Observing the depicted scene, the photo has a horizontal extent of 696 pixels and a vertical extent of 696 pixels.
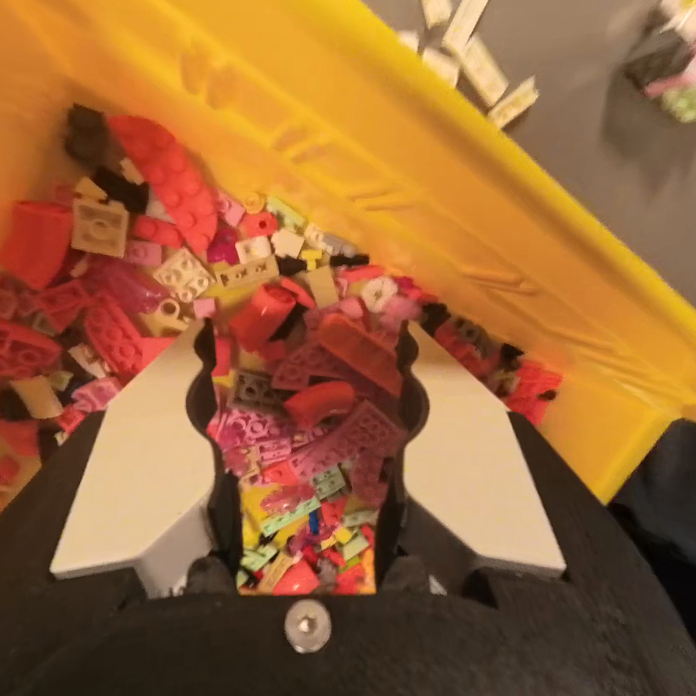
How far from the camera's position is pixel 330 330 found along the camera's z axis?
6.33 inches

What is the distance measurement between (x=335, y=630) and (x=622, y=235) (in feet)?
0.802

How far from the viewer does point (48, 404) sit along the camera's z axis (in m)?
0.131

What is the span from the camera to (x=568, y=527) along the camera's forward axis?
0.069 meters

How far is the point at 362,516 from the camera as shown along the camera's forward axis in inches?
8.29

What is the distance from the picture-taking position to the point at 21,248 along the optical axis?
0.114 m

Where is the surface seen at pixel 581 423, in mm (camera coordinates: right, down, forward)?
(121, 41, 216)

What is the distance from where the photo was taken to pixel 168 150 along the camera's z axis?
4.95 inches

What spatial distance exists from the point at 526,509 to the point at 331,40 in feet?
0.268

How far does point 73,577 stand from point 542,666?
66 mm

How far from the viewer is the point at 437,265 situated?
0.133 meters

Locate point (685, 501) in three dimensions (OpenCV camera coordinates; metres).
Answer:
(0.265, 0.124, 0.332)

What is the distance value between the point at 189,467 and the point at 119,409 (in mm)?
27

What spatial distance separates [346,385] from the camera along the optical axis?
0.166m

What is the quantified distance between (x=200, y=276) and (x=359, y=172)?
0.262ft

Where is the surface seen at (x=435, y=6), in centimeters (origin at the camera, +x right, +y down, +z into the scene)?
(3.0, -12.3, 14.9)

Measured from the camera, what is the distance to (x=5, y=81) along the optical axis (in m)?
0.086
